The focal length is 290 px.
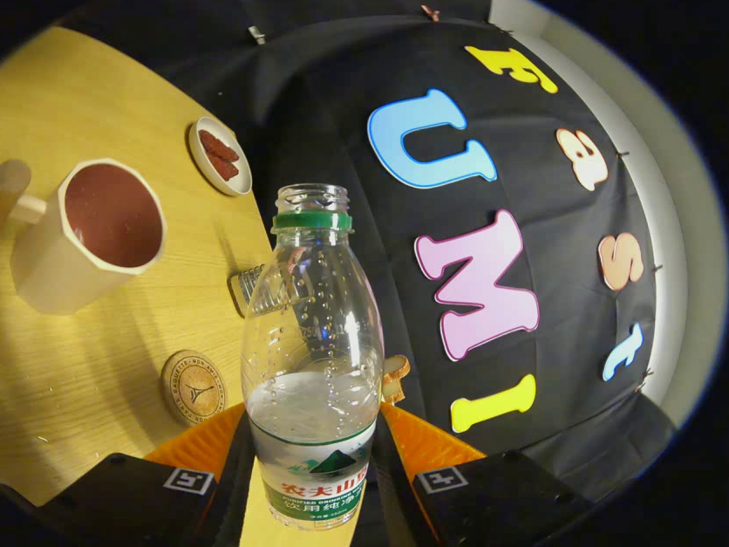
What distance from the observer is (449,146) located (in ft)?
2.160

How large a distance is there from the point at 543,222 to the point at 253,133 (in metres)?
0.849

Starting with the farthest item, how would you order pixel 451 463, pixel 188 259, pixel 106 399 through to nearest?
pixel 188 259 > pixel 106 399 > pixel 451 463

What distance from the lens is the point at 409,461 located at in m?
0.081

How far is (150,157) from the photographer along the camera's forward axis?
29.8 centimetres

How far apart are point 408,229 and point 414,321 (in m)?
0.249

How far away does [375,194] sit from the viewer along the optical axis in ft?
2.181

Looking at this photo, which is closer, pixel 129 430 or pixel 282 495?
pixel 282 495

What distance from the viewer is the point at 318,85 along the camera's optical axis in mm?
659

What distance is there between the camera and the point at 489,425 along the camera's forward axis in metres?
0.694

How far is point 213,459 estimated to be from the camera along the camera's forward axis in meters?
0.071

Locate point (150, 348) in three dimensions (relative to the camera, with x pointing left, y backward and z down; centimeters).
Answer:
(18.4, -19.0, 7.5)

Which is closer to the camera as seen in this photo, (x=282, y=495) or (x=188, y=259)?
(x=282, y=495)

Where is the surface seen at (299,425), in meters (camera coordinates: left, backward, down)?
(0.021, -0.088, 0.063)

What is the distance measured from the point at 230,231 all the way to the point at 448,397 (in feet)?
2.295

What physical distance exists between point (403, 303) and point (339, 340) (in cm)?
59.0

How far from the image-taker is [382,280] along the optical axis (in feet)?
2.207
